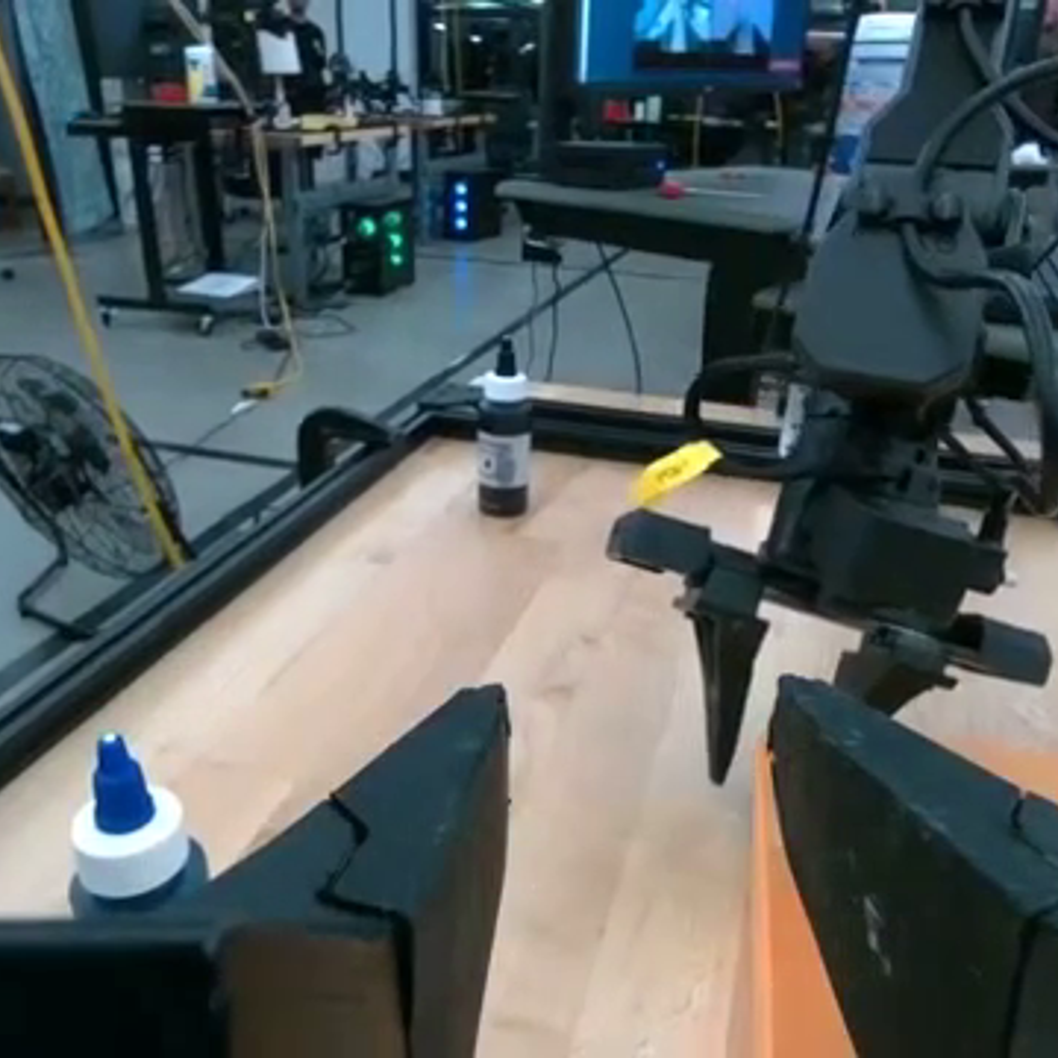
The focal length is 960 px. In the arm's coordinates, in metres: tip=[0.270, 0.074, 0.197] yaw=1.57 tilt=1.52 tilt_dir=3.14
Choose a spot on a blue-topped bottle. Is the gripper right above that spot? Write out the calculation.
Blue-topped bottle: at (127, 830)
Spot straight below the gripper: below the picture
Error right in the picture ≈ -0.112 m
Error up in the picture ≈ 0.097 m
Picture right, in the arm's axes = (cos(yaw), sin(yaw)) = (cos(1.57), sin(1.57)) = (0.001, 1.000)
Picture up, in the arm's axes = (-sin(yaw), cos(yaw)) = (-1.000, 0.001)
Move = error right · picture right + error up · picture up = -0.112 · (0.001, 1.000) + 0.097 · (-1.000, 0.001) = (-0.097, -0.112) m
Target = tip + move = (0.270, 0.074) + (-0.097, -0.112) = (0.173, -0.038) m
Distance to move = √((-0.097)² + (-0.112)²) = 0.148 m
Lined up (within 0.02 m)? 0.148 ≥ 0.02, so no
